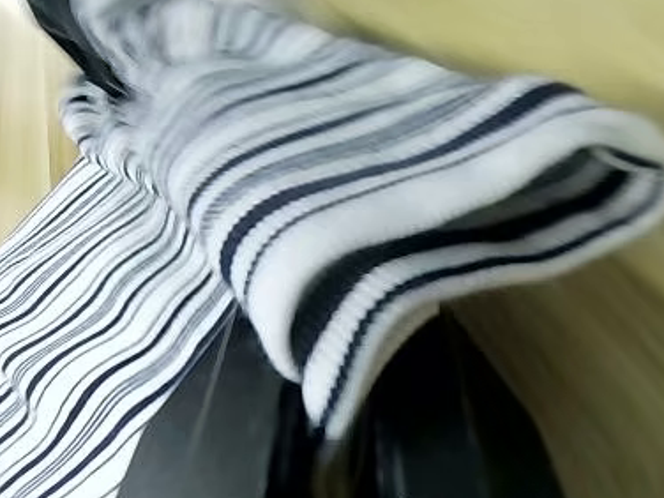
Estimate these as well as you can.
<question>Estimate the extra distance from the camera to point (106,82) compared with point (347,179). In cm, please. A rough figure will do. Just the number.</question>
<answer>10</answer>
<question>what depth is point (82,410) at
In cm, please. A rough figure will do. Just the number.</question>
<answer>14</answer>
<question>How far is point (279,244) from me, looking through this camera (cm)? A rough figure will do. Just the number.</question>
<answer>7</answer>
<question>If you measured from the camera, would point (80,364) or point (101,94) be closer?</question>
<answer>point (80,364)</answer>
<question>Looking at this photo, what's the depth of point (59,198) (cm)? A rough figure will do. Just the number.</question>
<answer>21</answer>
